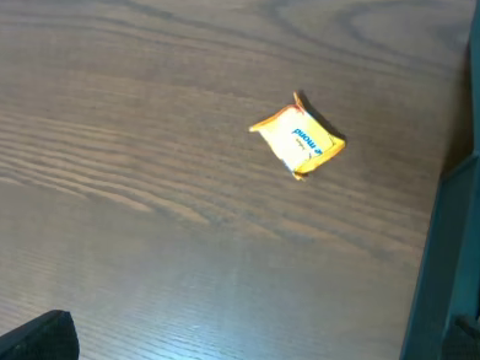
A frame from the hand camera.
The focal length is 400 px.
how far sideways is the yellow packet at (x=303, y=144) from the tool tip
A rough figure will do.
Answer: 5cm to the right.
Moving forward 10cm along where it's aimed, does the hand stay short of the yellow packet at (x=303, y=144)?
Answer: Yes.
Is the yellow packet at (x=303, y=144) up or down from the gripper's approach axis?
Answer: Down.
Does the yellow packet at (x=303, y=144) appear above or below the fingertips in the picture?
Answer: Above.
